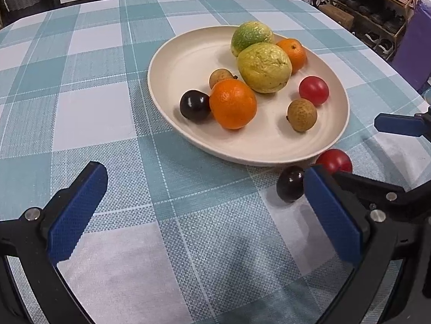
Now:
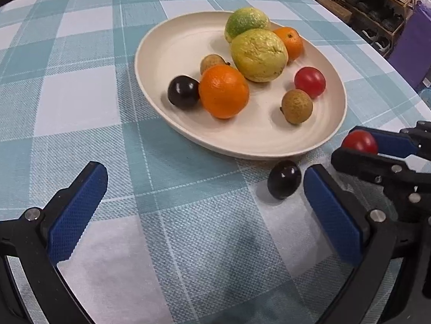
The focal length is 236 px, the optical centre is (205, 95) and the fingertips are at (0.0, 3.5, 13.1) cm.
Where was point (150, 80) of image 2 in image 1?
[162, 95]
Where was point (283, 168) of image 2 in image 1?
[291, 173]
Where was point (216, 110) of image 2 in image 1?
[226, 122]
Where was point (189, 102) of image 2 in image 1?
[200, 115]
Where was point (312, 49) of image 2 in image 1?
[315, 58]
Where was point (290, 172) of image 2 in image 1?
[297, 176]
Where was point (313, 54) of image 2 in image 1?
[316, 63]
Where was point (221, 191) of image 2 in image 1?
[234, 197]
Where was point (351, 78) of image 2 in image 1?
[354, 84]
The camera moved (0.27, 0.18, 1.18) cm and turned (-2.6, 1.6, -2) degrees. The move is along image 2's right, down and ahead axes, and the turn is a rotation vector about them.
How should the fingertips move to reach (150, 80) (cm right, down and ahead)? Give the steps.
Same point in image 1: (162, 95)
Lens distortion: small
With the camera's turn undone = (162, 95) rotated by (2.6, -1.6, 2) degrees = (155, 83)
Shift in x = 155 − 150 = 5 px, too small to triangulate
Estimated depth ≈ 19.3 cm
Right of the camera = (x − centre x) × depth / focal length = (150 − 205) × 19.3 / 236 = -4.5 cm
Down from the camera = (y − centre y) × depth / focal length = (80 − 95) × 19.3 / 236 = -1.2 cm
From the fingertips = (right, down, depth) − fingertips = (-4.5, -1.2, 19.3) − (0.0, 3.5, 13.1) = (-4.5, -4.7, 6.2) cm
Would closing now pinch that exact spot? no
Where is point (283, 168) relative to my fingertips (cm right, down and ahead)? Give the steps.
Same point in image 1: (291, 173)
Lens distortion: too large to triangulate
Estimated depth ≈ 14.1 cm
Right of the camera ≈ 5.1 cm
Down from the camera ≈ 4.7 cm
From the fingertips = (right, down, depth) − fingertips = (5.1, 4.7, 14.1) − (0.0, 3.5, 13.1) = (5.1, 1.2, 1.0) cm
Would closing now pinch that exact spot? no
